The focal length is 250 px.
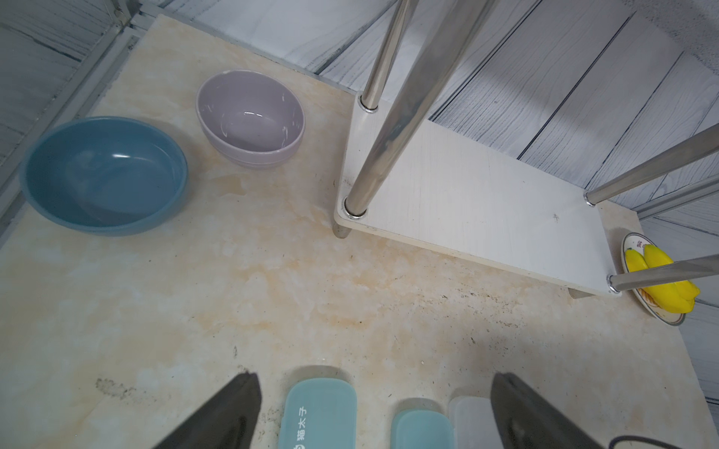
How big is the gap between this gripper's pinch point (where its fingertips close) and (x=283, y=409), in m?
0.211

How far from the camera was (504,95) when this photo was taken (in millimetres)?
456

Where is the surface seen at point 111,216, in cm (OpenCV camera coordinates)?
(-25.5, -2.0, 24.9)

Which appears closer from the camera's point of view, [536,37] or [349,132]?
[349,132]

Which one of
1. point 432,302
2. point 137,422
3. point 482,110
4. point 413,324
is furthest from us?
point 482,110

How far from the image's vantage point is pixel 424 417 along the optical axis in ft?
0.955

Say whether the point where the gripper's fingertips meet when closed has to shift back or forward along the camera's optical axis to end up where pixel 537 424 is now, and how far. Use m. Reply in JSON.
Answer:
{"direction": "back", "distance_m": 0.030}

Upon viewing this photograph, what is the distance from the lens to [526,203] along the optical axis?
1.330 feet

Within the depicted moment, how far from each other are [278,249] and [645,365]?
0.692 m

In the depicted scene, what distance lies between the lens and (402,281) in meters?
0.350

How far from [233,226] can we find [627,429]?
2.178ft

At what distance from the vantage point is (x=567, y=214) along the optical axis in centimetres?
43.6

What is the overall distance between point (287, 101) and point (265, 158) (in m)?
0.089

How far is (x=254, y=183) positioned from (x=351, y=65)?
263mm

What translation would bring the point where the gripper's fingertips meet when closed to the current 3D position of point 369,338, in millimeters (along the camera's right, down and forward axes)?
(1, 64, 212)

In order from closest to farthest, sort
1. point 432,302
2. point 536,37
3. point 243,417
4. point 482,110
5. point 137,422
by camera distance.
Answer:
point 243,417 < point 137,422 < point 432,302 < point 536,37 < point 482,110

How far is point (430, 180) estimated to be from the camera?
1.135ft

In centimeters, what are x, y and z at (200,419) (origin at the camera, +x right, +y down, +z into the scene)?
(-4.7, 4.7, 7.0)

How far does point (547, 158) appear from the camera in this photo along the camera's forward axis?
1.879 feet

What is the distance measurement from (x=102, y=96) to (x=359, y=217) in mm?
325

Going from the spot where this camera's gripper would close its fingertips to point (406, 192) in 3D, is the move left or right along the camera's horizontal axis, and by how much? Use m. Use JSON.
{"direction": "right", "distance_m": 0.048}

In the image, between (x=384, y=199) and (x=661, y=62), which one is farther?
(x=661, y=62)

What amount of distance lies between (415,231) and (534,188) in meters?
0.264

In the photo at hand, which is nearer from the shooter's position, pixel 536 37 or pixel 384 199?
pixel 384 199

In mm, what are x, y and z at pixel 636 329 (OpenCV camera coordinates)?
(536, 171, 503)

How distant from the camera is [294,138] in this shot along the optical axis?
31.5 cm

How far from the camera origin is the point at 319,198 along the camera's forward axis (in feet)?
1.136
